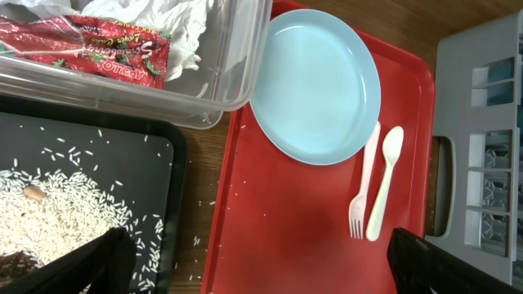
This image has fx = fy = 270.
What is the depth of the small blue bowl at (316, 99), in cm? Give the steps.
True size ≈ 18.2 cm
Opposite edges: (301, 161), (336, 18)
Size in the image = √((336 − 301)² + (161 − 18)²) = 147 px
Depth = focal length × true size / size in the image = 270 × 18.2 / 147 = 33.4 cm
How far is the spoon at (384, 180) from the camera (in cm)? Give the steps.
True size ≈ 15.7 cm
Opposite edges: (373, 241), (395, 127)
Size in the image = √((395 − 373)² + (241 − 127)²) = 116 px
Depth = focal length × true size / size in the image = 270 × 15.7 / 116 = 36.5 cm
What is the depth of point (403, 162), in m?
0.380
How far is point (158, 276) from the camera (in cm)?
25.2
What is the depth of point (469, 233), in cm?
34.8
